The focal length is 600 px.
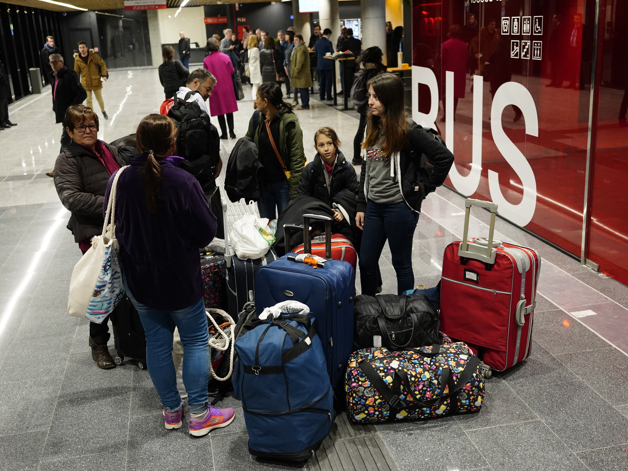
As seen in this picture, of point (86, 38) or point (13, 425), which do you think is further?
point (86, 38)

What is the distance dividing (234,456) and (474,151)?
4.53 m

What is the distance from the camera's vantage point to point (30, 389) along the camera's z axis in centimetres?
335

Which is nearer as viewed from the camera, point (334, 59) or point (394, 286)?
point (394, 286)

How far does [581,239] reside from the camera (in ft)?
15.6

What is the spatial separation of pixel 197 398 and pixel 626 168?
3.29 m

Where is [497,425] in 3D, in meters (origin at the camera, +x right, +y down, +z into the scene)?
(0.87, 0.90, 2.85)

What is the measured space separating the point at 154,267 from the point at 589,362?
7.96ft

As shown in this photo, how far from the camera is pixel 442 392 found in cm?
284

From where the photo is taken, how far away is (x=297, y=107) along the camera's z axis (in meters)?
14.4

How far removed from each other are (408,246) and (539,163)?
221 cm

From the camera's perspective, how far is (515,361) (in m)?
3.22

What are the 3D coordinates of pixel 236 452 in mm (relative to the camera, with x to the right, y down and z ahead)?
(-352, 990, 2745)

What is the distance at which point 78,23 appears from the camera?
1245 inches

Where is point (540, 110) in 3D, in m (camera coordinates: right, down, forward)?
(1.91, -1.05, 5.07)

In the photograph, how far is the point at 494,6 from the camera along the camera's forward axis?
18.3 feet

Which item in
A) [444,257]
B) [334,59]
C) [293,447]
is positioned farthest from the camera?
[334,59]

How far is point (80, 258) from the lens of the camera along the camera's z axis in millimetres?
4455

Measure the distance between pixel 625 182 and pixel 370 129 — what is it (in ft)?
6.69

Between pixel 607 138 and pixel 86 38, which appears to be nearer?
pixel 607 138

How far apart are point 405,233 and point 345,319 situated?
80 cm

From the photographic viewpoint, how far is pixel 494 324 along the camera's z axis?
3124 millimetres

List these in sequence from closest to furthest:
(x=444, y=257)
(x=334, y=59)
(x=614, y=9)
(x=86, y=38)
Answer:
(x=444, y=257), (x=614, y=9), (x=334, y=59), (x=86, y=38)
